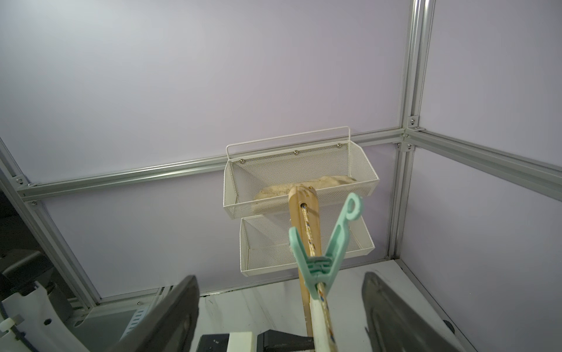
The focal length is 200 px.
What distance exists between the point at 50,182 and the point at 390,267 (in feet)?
3.25

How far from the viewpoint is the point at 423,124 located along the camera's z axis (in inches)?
19.74

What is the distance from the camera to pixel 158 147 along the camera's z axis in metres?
0.50

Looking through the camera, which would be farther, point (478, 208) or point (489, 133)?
point (478, 208)

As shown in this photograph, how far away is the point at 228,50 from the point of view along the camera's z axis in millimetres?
443

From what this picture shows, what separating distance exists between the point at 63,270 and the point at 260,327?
60.3 centimetres

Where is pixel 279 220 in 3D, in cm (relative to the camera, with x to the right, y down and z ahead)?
(0.7, 13.2, 57.7)

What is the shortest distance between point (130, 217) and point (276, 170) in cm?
43.7

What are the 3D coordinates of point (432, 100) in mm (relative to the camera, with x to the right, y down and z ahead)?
(367, -155, 463)

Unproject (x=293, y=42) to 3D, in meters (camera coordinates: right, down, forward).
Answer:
(0.036, -0.275, 0.449)

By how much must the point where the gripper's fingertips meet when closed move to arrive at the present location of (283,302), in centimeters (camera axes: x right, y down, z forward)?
(1.6, 30.6, 47.9)

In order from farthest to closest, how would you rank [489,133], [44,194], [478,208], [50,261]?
[50,261] > [44,194] > [478,208] > [489,133]

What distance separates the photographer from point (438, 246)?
0.51 m

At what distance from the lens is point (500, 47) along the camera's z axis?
32.0cm

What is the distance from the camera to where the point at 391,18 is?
17.71 inches

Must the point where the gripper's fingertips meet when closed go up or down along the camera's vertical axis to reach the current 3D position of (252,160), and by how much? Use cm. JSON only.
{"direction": "up", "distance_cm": 7.7}

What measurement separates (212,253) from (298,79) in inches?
21.36

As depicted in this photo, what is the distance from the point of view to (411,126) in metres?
0.52

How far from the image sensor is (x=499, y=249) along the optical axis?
0.36m

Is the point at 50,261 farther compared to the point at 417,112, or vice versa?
the point at 50,261

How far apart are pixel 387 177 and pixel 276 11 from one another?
0.50 metres

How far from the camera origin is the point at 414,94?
496 millimetres

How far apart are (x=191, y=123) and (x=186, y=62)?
126 millimetres

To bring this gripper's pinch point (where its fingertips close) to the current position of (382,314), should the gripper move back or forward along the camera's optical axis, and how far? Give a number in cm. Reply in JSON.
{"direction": "back", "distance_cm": 1.9}

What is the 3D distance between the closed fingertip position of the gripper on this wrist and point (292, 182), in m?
0.45

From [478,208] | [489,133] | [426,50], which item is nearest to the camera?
[489,133]

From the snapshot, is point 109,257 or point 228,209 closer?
point 228,209
